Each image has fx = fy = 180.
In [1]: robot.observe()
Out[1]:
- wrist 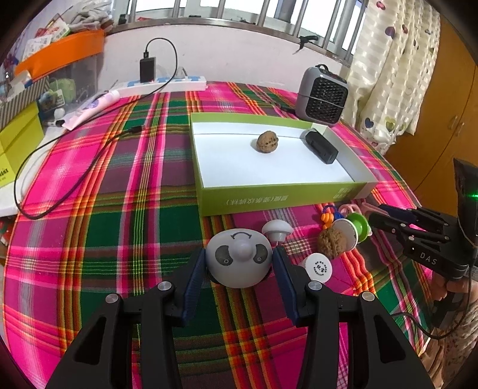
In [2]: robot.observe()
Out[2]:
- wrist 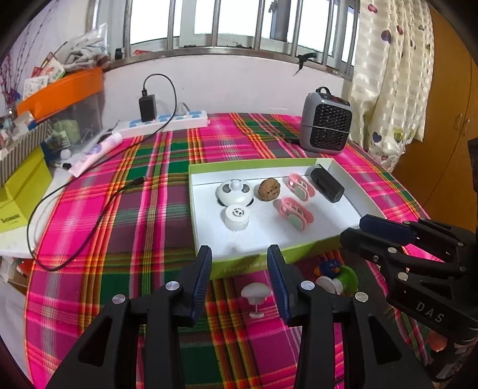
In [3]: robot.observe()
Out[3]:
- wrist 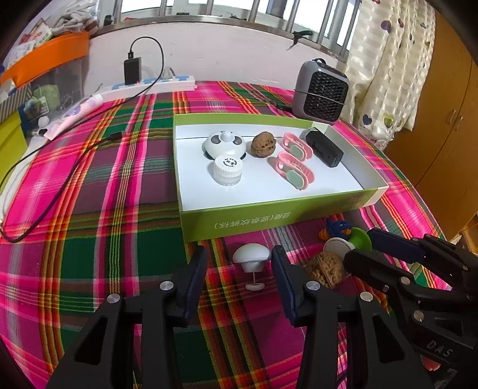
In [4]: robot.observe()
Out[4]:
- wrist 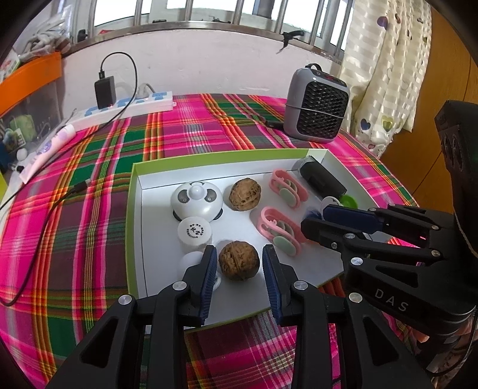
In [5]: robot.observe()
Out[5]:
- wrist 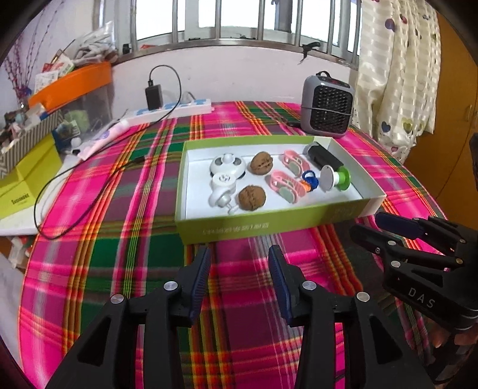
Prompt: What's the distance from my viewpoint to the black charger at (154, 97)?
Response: The black charger at (154, 97) lies at roughly 38 centimeters from the camera.

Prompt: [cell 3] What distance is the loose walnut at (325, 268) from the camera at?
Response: The camera's distance to the loose walnut at (325, 268) comes out to 11 centimeters.

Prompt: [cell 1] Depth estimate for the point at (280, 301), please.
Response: The point at (280, 301) sits 13 centimeters from the camera.

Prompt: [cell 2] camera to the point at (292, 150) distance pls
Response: The camera is separated from the point at (292, 150) by 37 centimeters.

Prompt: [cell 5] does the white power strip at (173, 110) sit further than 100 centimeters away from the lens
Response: No.

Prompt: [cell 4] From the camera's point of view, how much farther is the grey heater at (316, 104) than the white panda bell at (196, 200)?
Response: From the camera, the grey heater at (316, 104) is more distant than the white panda bell at (196, 200) by 10 centimeters.

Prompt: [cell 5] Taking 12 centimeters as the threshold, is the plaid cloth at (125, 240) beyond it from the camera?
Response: Yes.

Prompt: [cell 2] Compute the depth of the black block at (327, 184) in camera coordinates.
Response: The camera sees the black block at (327, 184) at a depth of 25 centimeters.

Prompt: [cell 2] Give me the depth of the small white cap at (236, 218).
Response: The z-distance from the camera to the small white cap at (236, 218) is 20 centimeters.

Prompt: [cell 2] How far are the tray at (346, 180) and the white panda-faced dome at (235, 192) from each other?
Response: A string stretched from the tray at (346, 180) to the white panda-faced dome at (235, 192) would measure 18 centimeters.

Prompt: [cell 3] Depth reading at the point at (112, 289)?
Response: The camera sees the point at (112, 289) at a depth of 9 centimeters.

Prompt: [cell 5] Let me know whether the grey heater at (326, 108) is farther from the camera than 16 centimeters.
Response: Yes.

